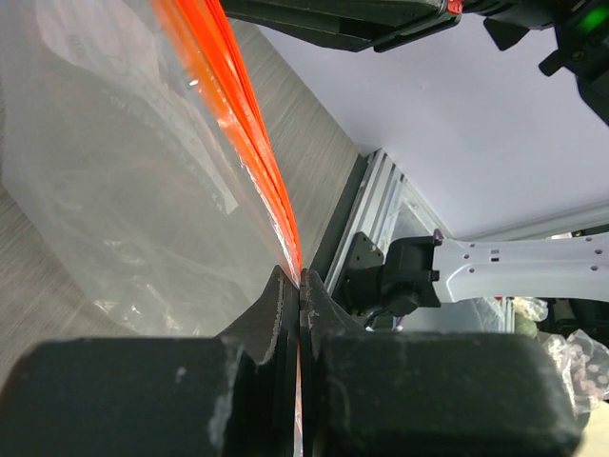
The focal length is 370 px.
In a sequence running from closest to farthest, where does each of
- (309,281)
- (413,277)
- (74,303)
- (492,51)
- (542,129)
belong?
(309,281) → (74,303) → (413,277) → (492,51) → (542,129)

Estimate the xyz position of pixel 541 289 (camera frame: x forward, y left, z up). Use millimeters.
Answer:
(383, -245, -61)

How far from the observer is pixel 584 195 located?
0.655 m

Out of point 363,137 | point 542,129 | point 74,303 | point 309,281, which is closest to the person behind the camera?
point 309,281

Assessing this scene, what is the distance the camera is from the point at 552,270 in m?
0.371

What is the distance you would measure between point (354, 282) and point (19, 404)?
51.2 cm

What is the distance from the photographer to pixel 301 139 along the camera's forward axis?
57.9 centimetres

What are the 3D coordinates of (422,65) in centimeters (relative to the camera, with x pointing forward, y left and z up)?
(58.2, -18.4, 25.9)

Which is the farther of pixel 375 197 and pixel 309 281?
pixel 375 197

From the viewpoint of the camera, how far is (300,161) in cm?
56.4

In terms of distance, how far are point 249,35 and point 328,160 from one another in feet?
0.733

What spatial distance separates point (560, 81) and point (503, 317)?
0.589 m

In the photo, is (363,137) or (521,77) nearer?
(521,77)

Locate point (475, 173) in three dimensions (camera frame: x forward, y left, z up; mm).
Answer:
(698, -319, 107)

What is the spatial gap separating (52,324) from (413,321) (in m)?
0.531

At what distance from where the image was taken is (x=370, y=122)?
689mm

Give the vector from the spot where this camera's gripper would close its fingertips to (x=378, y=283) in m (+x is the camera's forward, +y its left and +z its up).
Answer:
(0.344, -0.099, -0.051)

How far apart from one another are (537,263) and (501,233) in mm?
431

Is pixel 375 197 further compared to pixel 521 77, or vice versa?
pixel 375 197

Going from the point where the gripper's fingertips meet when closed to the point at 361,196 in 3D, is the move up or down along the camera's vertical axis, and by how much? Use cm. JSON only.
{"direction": "up", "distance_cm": 7.7}

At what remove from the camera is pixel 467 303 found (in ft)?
2.649

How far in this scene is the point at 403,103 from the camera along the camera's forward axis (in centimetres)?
64.1

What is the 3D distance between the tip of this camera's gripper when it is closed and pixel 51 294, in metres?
0.261

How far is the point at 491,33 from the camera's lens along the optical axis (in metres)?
0.232

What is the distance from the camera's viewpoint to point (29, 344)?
287mm

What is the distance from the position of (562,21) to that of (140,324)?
14.98 inches

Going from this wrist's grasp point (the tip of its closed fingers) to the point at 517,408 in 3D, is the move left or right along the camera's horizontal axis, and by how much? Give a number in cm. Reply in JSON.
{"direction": "right", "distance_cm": 2.1}
